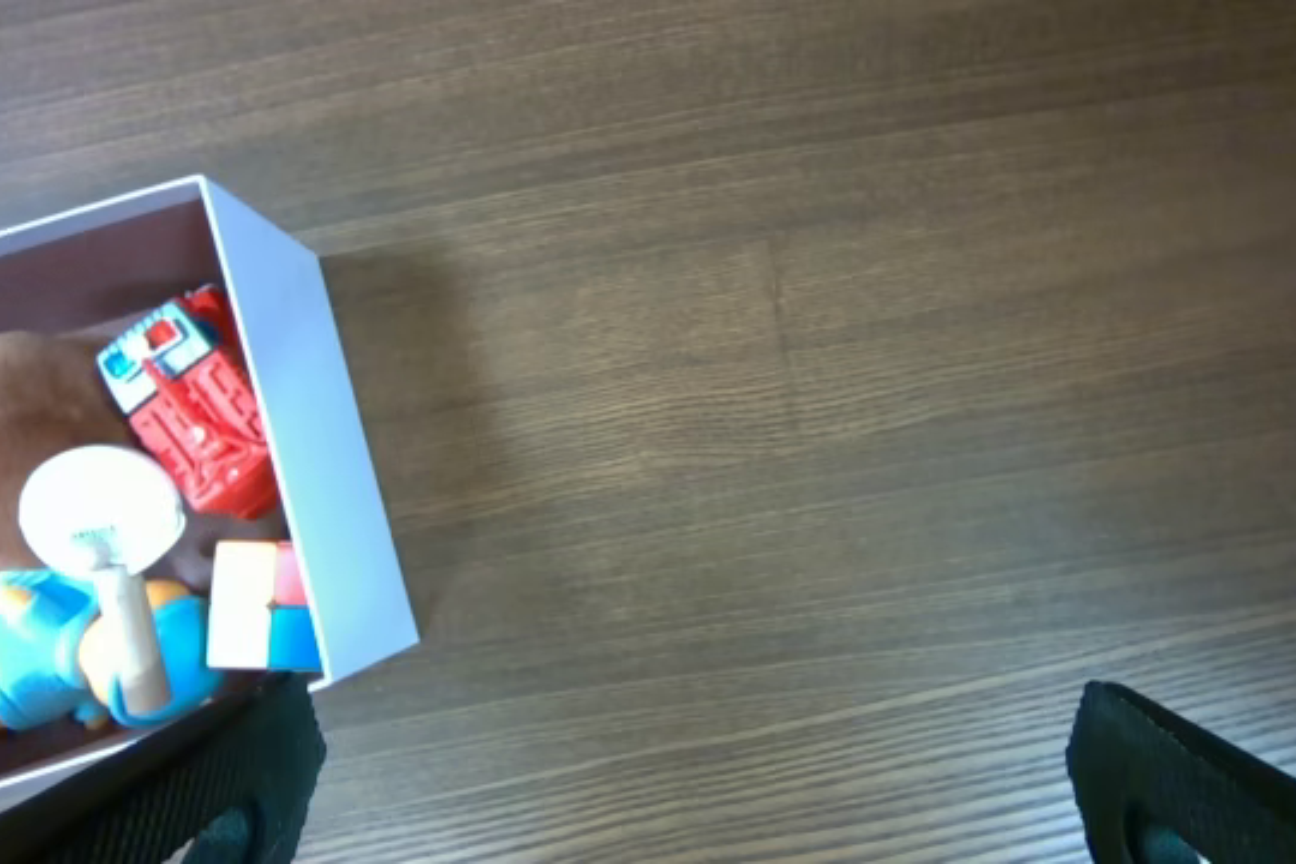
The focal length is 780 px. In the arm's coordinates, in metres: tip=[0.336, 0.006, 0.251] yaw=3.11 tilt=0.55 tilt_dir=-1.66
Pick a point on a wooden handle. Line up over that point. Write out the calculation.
Wooden handle: pixel (118, 589)
Spot straight below the gripper: (674, 574)
Gap right in the image ≈ -0.206 m
Gap up in the image ≈ -0.002 m
Image right, in the arm's axes = (cos(yaw), sin(yaw)) = (cos(3.11), sin(3.11)) = (-1.000, 0.032)
Image up, in the arm's axes = (-sin(yaw), cos(yaw)) = (-0.032, -1.000)
Move = gap right × image right + gap up × image up = -0.206 × (-1.000, 0.032) + (-0.002) × (-0.032, -1.000) = (0.206, -0.005) m
Goal = tip + move = (0.336, 0.006) + (0.206, -0.005) = (0.542, 0.001) m
Distance to move = √(0.206² + (-0.005)²) = 0.206 m
Lined up already (within 0.02 m)? 0.206 ≥ 0.02, so no
